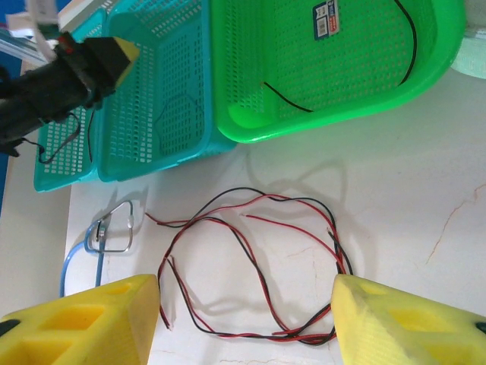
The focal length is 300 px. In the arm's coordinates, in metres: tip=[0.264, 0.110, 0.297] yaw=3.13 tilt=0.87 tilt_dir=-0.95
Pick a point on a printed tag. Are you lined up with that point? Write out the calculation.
Printed tag: at (321, 23)
Where the gripper would land if lowered straight down: (393, 257)
Gap right in the picture ≈ -0.063 m
Gap up in the picture ≈ 0.312 m
Picture right, in the arm's axes = (cos(yaw), sin(yaw)) = (cos(3.13), sin(3.13)) = (-1.000, 0.012)
Picture up, in the arm's axes = (-sin(yaw), cos(yaw)) = (-0.012, -1.000)
Move = gap right × picture right + gap up × picture up = -0.063 × (-1.000, 0.012) + 0.312 × (-0.012, -1.000) = (0.059, -0.313) m
New position = tip + move = (0.264, 0.110) + (0.059, -0.313) = (0.323, -0.203) m
Distance to move = √(0.059² + (-0.313)²) = 0.319 m
Lined up (within 0.02 m)? 0.319 ≥ 0.02, so no
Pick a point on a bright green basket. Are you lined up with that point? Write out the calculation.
Bright green basket: at (343, 76)
Where the gripper would land if lowered straight down: (393, 257)
Gap right in the picture ≈ -0.039 m
Gap up in the picture ≈ 0.225 m
Picture right, in the arm's axes = (cos(yaw), sin(yaw)) = (cos(3.13), sin(3.13)) = (-1.000, 0.012)
Picture up, in the arm's axes = (-sin(yaw), cos(yaw)) = (-0.012, -1.000)
Move = gap right × picture right + gap up × picture up = -0.039 × (-1.000, 0.012) + 0.225 × (-0.012, -1.000) = (0.036, -0.225) m
New position = tip + move = (0.264, 0.110) + (0.036, -0.225) = (0.300, -0.115) m
Distance to move = √(0.036² + (-0.225)²) = 0.228 m
Lined up (within 0.02 m)? 0.228 ≥ 0.02, so no
